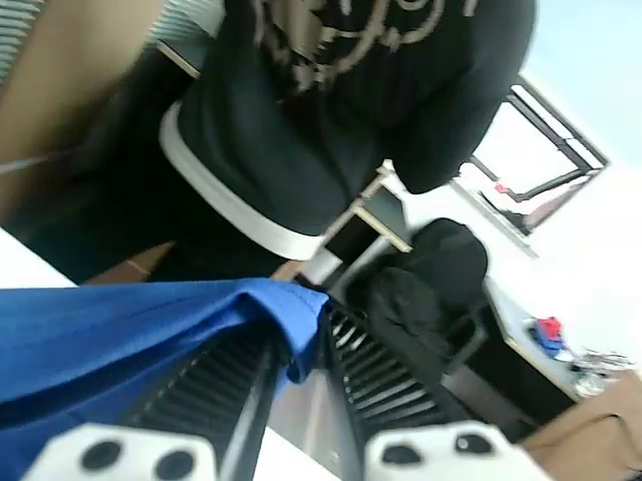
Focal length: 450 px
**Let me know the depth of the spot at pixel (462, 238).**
1.80 m

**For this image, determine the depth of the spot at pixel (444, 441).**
0.08 m

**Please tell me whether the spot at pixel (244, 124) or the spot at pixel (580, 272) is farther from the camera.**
the spot at pixel (580, 272)

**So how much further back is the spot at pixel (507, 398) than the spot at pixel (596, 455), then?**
0.47 m

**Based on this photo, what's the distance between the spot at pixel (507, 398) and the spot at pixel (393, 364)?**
1.89 m

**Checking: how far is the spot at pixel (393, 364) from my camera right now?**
0.10 m

